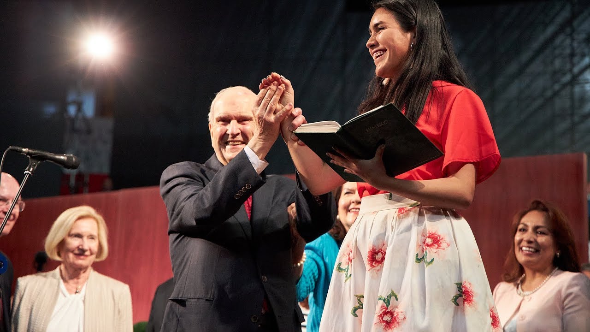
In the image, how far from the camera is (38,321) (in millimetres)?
3340

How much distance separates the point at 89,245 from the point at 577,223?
3.00 meters

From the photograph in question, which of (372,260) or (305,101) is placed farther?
(305,101)

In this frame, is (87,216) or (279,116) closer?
(279,116)

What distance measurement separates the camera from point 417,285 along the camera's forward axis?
1.27 metres

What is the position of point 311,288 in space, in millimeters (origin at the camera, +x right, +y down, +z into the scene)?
(80, 598, 2789)

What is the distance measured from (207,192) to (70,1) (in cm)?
623

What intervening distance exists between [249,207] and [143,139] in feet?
21.3

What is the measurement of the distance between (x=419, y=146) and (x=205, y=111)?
6789 mm

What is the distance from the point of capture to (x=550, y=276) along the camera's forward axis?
3162 millimetres

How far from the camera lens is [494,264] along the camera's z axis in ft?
11.8

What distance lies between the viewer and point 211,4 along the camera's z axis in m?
8.02

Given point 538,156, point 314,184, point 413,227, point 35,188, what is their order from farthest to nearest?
point 35,188
point 538,156
point 314,184
point 413,227

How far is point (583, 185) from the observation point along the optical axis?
3.33 metres

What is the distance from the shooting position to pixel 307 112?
7055 millimetres

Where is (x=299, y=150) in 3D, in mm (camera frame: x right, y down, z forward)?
(15, -50, 1787)

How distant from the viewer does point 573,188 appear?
3.36 meters

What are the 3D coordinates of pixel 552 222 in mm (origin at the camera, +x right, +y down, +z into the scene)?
(1450, 318, 3225)

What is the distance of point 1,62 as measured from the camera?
18.6 feet

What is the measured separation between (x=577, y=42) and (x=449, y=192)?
241 inches

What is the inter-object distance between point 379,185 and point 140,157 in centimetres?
725

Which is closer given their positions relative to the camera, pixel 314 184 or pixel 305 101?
pixel 314 184

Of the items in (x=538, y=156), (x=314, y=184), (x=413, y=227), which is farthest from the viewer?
(x=538, y=156)
